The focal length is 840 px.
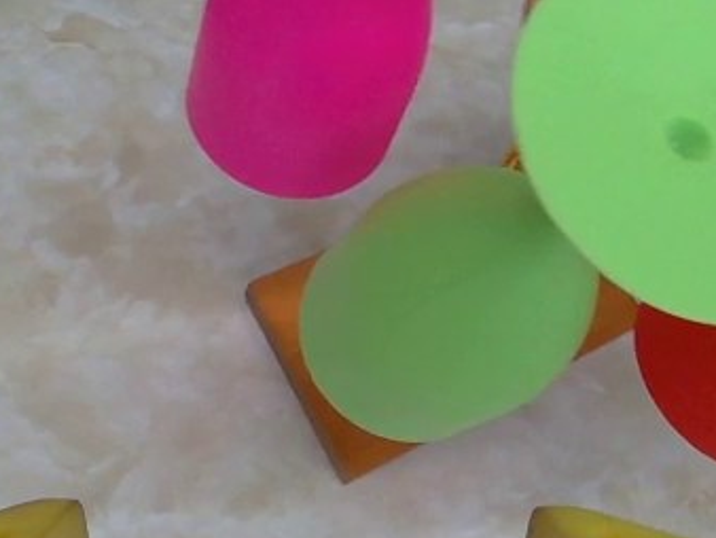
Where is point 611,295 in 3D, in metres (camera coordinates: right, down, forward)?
(0.151, 0.016, 0.512)

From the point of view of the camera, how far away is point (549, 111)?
0.147 meters

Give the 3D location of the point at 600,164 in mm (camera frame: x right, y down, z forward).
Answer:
(42, -18, 148)

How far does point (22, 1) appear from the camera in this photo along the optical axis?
0.523 m

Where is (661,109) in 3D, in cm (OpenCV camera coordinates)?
(5.6, -2.9, 15.5)

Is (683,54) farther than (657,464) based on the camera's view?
No

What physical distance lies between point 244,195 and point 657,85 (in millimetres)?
370

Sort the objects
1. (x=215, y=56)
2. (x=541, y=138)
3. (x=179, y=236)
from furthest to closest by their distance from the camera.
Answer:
(x=179, y=236) → (x=215, y=56) → (x=541, y=138)

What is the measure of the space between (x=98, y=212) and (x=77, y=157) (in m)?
0.039

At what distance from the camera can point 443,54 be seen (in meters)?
0.589

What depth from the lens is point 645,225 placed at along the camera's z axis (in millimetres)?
146

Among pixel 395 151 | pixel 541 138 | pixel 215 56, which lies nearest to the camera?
pixel 541 138

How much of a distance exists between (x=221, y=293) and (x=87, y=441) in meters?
0.109

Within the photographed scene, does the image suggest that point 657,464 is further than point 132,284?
Yes

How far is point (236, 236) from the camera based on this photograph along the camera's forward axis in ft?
1.616

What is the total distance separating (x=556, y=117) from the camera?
0.147 meters

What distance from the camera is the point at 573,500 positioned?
0.478m

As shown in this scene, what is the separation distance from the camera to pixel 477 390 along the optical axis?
0.237m

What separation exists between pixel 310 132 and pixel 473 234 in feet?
0.279

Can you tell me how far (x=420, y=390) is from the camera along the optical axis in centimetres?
24.5

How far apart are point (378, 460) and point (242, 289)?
0.407ft

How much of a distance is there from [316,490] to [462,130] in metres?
0.260
